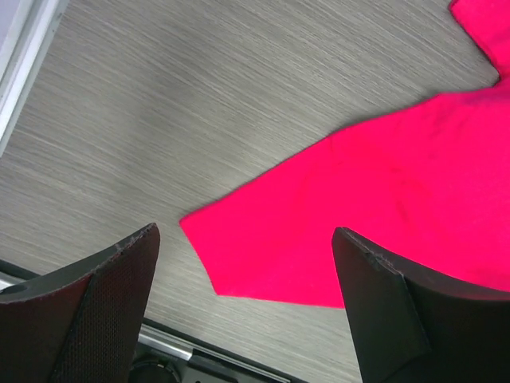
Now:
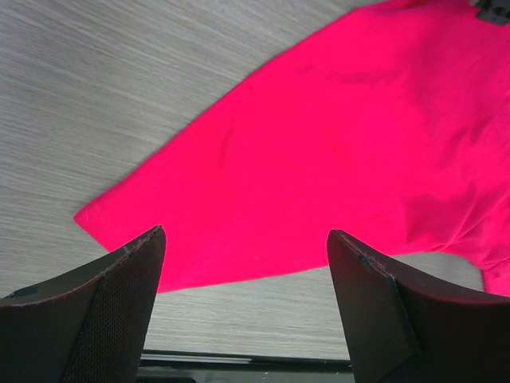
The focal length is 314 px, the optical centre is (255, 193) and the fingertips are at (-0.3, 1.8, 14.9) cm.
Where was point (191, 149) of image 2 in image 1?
[275, 184]
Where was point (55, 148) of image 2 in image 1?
[178, 167]
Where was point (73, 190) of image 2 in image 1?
[182, 200]
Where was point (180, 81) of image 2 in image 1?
[276, 131]
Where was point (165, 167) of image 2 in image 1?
[252, 195]
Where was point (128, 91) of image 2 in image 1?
[237, 134]
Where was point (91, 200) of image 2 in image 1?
[193, 210]
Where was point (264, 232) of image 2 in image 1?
[323, 265]
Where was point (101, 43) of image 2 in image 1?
[226, 98]
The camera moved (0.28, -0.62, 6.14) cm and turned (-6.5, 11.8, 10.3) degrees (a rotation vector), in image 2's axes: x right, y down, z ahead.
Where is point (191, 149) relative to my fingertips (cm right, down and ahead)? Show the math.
Match in image 1: (275, 184)
Lens distortion: small
With the camera's turn undone = (275, 184) rotated by (6.5, -11.8, -10.3) degrees = (205, 150)
Disparity in x = 205 - 191 = 14 px
Pixels from centre = 205 - 255 = -50 px
Depth = (focal length · move right - pixels from centre · move ahead) / disparity = (314 · 0.28 - (-50) · 6.14) / 14 = (87.92 - (-307)) / 14 = 394.92 / 14 = 28.2 cm
Right of the camera = (x - centre x) · depth / focal length = (191 - 255) · 28.2 / 314 = -5.7 cm
Down from the camera = (y - centre y) · depth / focal length = (149 - 193) · 28.2 / 314 = -4.0 cm
From the fingertips = (right, down, depth) - fingertips = (-5.7, -4.0, 28.2) - (-0.3, 1.8, 14.9) = (-5.4, -5.8, 13.3) cm
If I closed now, would that point be between the fingertips? no
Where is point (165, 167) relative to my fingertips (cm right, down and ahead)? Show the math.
Match in image 1: (252, 195)
Lens distortion: small
With the camera's turn undone = (252, 195) rotated by (6.5, -11.8, -10.3) degrees = (184, 165)
Disparity in x = 184 - 165 = 19 px
Pixels from centre = 184 - 255 = -71 px
Depth = (focal length · move right - pixels from centre · move ahead) / disparity = (314 · 0.28 - (-71) · 6.14) / 19 = (87.92 - (-435.94)) / 19 = 523.86 / 19 = 27.6 cm
Right of the camera = (x - centre x) · depth / focal length = (165 - 255) · 27.6 / 314 = -7.9 cm
Down from the camera = (y - centre y) · depth / focal length = (167 - 193) · 27.6 / 314 = -2.3 cm
From the fingertips = (right, down, depth) - fingertips = (-7.9, -2.3, 27.6) - (-0.3, 1.8, 14.9) = (-7.6, -4.1, 12.7) cm
If I closed now, would that point be between the fingertips? no
